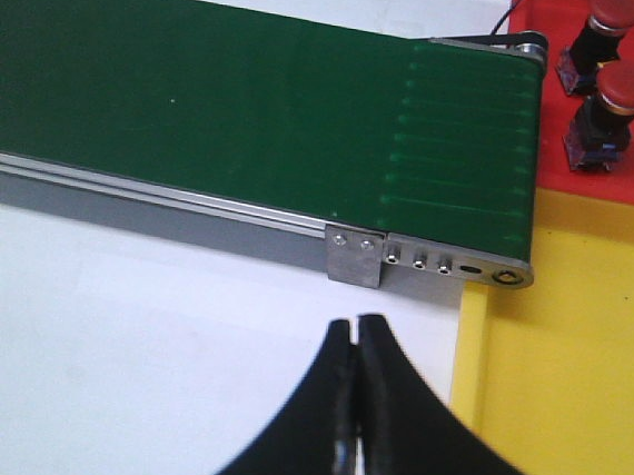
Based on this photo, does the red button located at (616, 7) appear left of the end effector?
No

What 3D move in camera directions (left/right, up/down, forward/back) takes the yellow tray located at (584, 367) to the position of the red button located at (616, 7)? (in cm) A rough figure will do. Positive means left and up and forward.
[-4, +23, +5]

